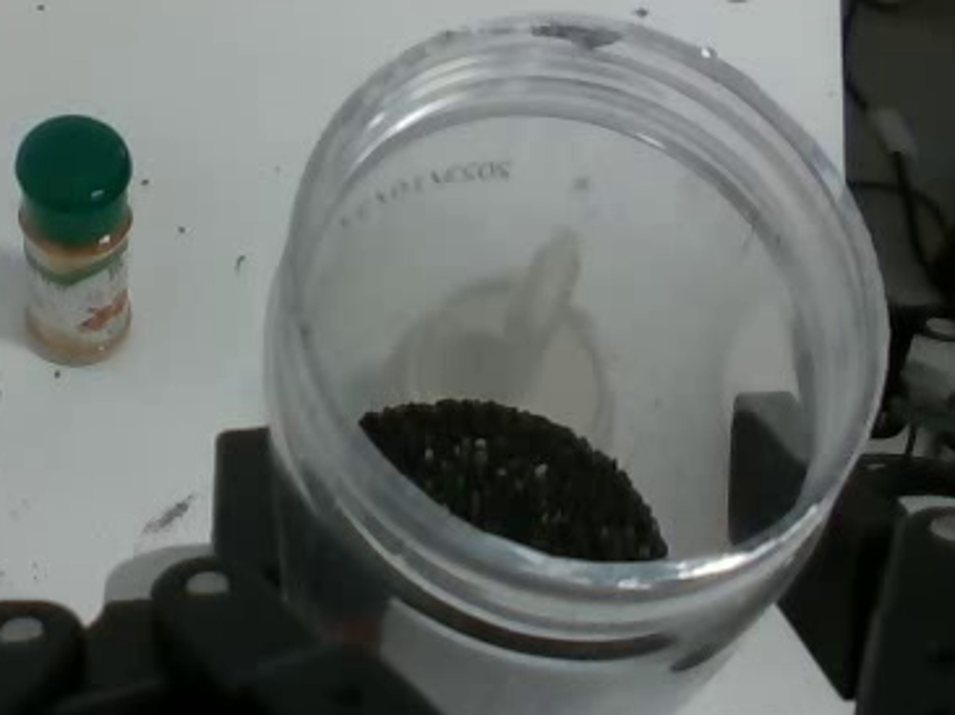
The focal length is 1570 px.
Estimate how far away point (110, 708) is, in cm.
13.3
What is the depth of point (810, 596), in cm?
16.8
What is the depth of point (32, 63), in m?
0.640
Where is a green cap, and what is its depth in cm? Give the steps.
Pixel: (76, 157)
Opposite edges: (62, 119), (90, 241)
Span in pixels = sqrt((90 - 62)**2 + (241 - 119)**2) = 125 px
True span ~ 4.0 cm
Depth = focal length * true span / span in pixels = 1570 * 4.0 / 125 = 50.2 cm
